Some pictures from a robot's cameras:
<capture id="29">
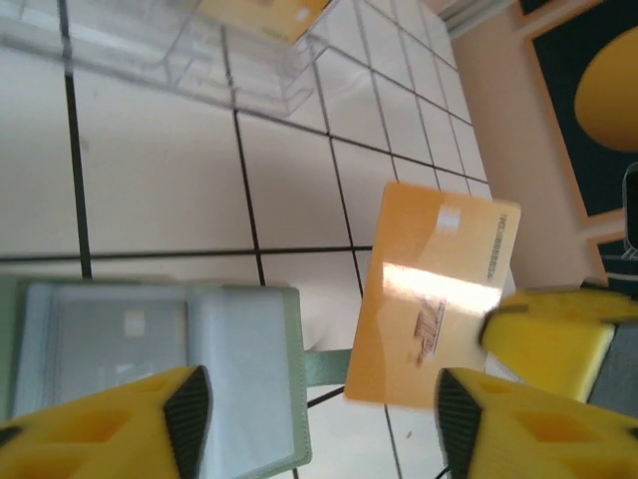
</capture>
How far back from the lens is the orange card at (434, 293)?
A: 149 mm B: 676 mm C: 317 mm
A
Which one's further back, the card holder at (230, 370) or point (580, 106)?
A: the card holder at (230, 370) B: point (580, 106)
B
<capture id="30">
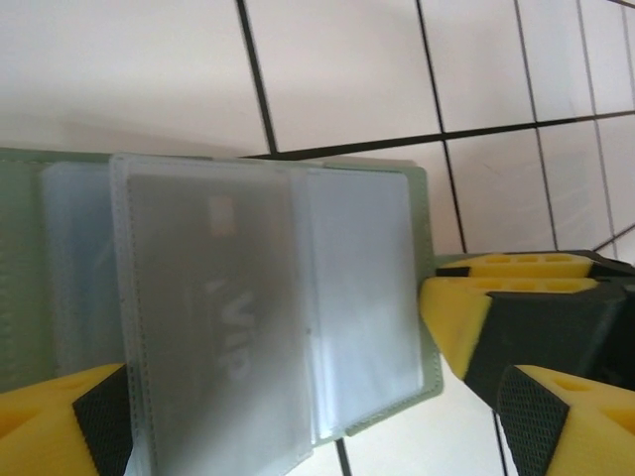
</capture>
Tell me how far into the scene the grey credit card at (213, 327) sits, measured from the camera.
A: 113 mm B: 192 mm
A
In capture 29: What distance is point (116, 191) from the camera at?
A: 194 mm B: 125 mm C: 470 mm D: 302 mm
A
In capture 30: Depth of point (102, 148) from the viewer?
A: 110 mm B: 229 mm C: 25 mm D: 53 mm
A
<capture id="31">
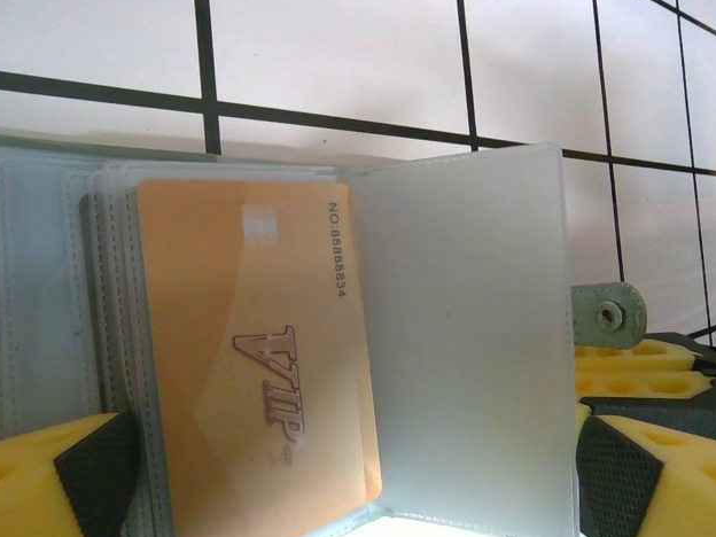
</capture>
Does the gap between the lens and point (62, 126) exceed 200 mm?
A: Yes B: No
B
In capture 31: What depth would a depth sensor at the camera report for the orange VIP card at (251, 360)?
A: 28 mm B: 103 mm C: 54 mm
B
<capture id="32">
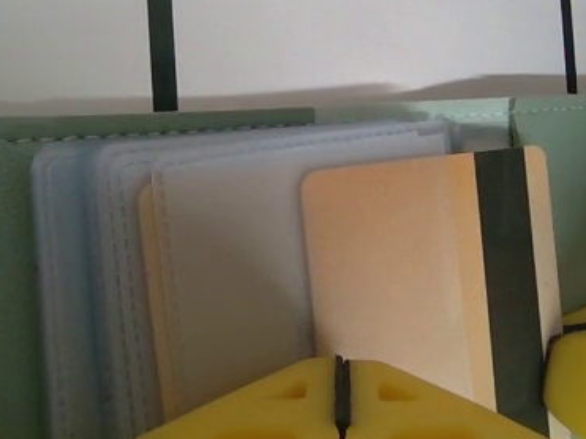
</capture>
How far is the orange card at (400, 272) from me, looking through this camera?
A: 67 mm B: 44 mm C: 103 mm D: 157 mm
C
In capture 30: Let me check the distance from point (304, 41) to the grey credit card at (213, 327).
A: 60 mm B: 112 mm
B
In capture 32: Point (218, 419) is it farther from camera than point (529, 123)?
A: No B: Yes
A
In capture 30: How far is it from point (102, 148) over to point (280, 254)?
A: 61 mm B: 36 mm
A
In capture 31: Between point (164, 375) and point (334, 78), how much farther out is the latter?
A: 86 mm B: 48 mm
B
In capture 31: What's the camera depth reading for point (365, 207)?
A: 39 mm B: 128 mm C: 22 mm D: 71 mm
B
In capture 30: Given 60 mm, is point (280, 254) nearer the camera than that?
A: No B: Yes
A
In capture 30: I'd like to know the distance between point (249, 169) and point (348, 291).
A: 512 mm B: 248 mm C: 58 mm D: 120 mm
C
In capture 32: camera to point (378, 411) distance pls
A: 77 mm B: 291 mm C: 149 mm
A
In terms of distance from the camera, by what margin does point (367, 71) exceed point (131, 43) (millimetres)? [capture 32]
21 mm.
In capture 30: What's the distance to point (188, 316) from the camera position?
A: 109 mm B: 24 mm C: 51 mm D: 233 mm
A
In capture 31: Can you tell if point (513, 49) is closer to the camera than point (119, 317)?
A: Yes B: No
B
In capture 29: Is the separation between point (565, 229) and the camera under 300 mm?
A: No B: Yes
A
